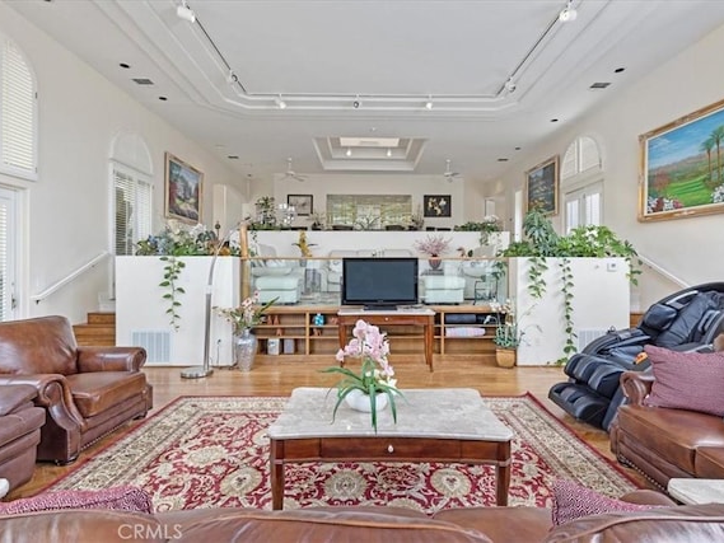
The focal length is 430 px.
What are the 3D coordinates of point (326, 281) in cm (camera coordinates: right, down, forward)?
(-45, 13, 550)

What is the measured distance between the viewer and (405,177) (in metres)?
11.6

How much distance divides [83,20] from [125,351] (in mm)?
3366

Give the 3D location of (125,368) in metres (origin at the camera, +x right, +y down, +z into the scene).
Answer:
(-1.82, 0.74, 3.33)

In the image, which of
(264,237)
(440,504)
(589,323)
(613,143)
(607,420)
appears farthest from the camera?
(264,237)

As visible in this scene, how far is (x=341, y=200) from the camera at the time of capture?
11.8 m

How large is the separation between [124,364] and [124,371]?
0.06 metres

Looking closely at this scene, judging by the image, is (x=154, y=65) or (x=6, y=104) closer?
(x=6, y=104)

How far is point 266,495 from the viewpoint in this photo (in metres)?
2.27

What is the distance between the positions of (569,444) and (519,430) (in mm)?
356

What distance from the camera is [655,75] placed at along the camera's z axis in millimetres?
5275

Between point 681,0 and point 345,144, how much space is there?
7.14 metres

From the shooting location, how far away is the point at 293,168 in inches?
417

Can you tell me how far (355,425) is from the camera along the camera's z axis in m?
2.10

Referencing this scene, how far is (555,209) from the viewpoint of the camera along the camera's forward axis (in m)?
8.01

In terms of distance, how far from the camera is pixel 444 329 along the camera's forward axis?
547cm

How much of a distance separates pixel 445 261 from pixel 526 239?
1.13 meters

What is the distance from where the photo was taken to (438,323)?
5546 millimetres

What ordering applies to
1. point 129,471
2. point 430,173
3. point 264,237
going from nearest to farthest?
point 129,471 < point 264,237 < point 430,173

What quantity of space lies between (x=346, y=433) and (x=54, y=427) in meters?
1.87

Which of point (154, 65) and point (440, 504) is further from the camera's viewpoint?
point (154, 65)

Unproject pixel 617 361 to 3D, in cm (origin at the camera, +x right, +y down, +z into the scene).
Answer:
(204, 72, 333)

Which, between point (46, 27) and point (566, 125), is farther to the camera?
point (566, 125)
